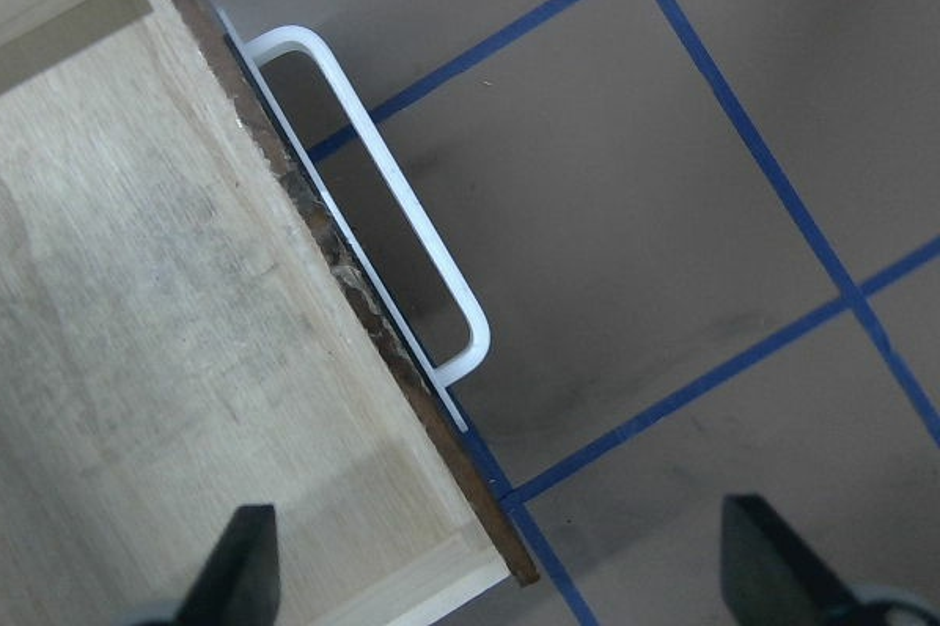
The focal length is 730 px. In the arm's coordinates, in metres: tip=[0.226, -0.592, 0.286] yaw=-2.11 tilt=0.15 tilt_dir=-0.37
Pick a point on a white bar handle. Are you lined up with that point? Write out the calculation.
White bar handle: pixel (285, 40)
Going straight down, the gripper lands at: (477, 366)
Offset right in the image ~ -0.077 m
Offset up in the image ~ 0.152 m
Image right, in the arm's axes = (cos(yaw), sin(yaw)) = (cos(-2.11), sin(-2.11)) = (-0.513, -0.858)
Image up, in the arm's axes = (-sin(yaw), cos(yaw)) = (0.858, -0.513)
Move = offset right * image right + offset up * image up = -0.077 * (-0.513, -0.858) + 0.152 * (0.858, -0.513) = (0.170, -0.012) m
Target = tip + move = (0.226, -0.592) + (0.170, -0.012) = (0.396, -0.604) m
Distance to move = sqrt(0.170**2 + (-0.012)**2) = 0.170 m
Lined up (within 0.02 m)? 0.170 >= 0.02, so no
